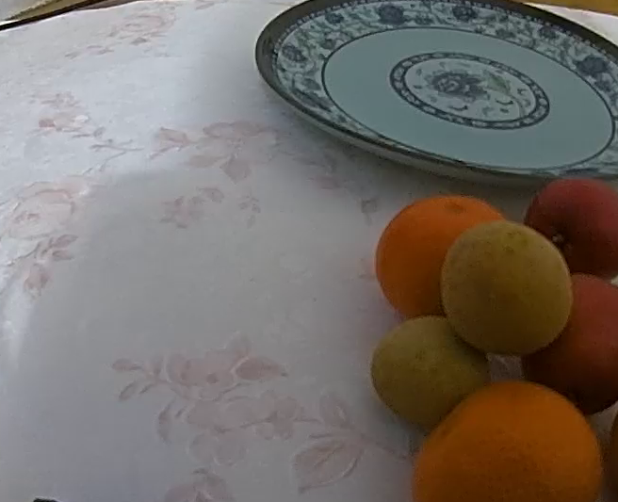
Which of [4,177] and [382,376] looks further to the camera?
[4,177]

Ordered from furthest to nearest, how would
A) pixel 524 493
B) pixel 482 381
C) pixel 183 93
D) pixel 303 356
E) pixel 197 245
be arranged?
pixel 183 93 > pixel 197 245 > pixel 303 356 > pixel 482 381 > pixel 524 493

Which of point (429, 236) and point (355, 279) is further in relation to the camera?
point (355, 279)

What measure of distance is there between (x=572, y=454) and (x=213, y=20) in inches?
11.85

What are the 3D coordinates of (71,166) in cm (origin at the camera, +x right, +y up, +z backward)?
(-8.8, 3.4, -20.2)

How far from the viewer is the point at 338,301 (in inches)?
5.94

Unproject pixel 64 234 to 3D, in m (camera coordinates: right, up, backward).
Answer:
(-0.078, 0.007, -0.174)

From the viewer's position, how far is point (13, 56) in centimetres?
30.3

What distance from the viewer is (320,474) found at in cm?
11.6

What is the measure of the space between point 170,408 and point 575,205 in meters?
0.11

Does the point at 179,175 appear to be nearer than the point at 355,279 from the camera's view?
No

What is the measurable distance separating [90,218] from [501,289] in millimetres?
132

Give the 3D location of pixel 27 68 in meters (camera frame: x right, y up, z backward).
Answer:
(-0.153, 0.106, -0.282)

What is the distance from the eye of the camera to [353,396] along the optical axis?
0.427ft

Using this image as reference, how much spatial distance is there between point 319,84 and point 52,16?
0.797 ft

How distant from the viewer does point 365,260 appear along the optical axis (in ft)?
0.53

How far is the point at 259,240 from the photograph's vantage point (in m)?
0.17

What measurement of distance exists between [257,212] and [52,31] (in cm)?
24.8

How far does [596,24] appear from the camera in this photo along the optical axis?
327mm

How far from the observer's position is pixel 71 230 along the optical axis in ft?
0.57

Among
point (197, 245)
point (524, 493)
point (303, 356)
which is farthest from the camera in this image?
point (197, 245)

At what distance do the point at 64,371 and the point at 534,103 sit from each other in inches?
8.01

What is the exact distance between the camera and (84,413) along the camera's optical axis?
0.13m
